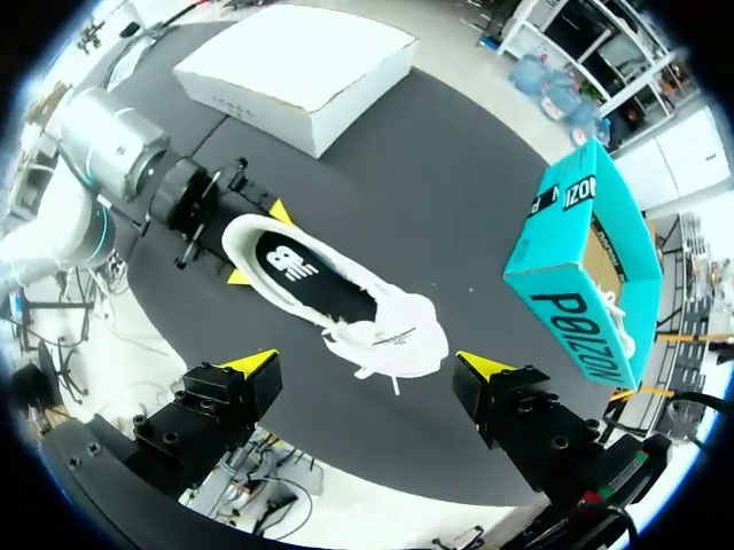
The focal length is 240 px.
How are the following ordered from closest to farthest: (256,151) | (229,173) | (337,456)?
(229,173) → (337,456) → (256,151)

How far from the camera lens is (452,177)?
1.157 ft

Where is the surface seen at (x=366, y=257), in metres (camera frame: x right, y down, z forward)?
(-0.004, -0.018, 0.325)

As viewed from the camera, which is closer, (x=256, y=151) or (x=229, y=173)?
(x=229, y=173)

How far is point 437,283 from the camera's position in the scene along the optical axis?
1.089 feet

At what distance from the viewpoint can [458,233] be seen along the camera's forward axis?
0.343 m

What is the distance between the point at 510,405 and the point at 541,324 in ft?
1.271

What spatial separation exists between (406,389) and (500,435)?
27.6 cm

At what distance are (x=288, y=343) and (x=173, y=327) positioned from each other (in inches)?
7.91

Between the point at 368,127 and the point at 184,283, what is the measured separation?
38.2cm

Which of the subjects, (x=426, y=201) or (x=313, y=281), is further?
(x=426, y=201)

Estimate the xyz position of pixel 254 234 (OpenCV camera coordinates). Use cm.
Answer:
(-12.8, -4.0, 24.7)

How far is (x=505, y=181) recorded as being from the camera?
1.199 feet

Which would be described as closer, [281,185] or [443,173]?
[281,185]

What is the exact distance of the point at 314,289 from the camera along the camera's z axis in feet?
0.913

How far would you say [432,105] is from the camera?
0.367m

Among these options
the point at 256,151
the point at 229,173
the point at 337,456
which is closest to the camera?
the point at 229,173

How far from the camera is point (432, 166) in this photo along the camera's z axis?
0.351 m

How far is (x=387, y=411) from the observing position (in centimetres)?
30.7

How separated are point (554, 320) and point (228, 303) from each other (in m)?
0.502

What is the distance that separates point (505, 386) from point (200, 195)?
278 millimetres

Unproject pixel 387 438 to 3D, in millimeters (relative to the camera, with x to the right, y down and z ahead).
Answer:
(27, 254, 303)

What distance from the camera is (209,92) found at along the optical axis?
271 mm
